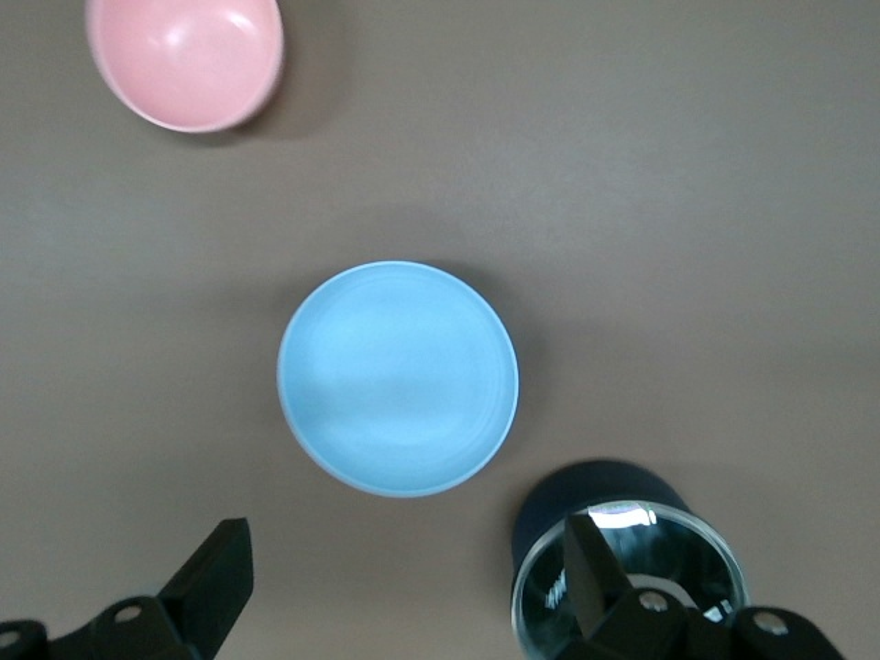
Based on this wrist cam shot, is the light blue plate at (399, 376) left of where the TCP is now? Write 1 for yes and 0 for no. 1
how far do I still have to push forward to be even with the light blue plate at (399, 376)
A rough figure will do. 11 inches
